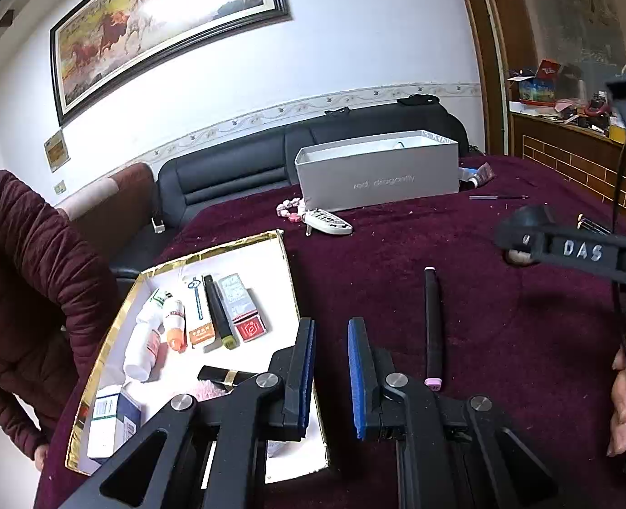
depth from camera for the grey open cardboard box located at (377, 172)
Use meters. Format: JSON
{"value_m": 0.4}
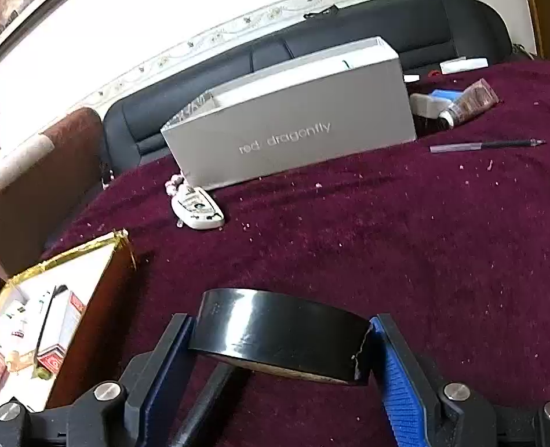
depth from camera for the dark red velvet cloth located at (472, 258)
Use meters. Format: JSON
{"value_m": 0.2}
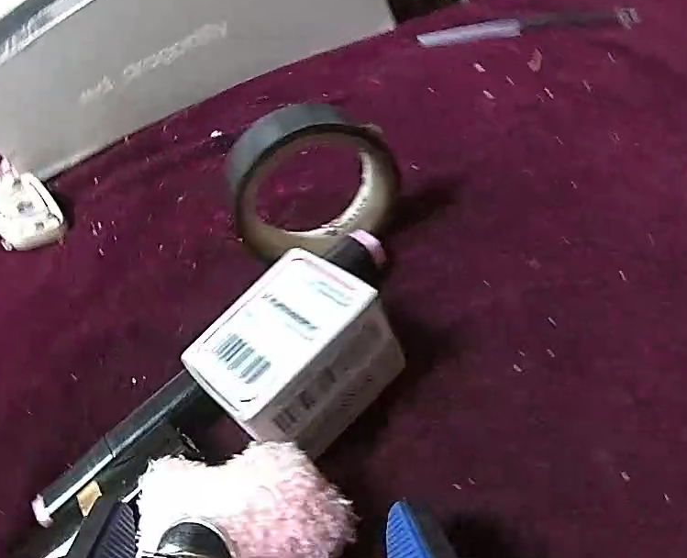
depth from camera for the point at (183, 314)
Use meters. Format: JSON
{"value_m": 0.2}
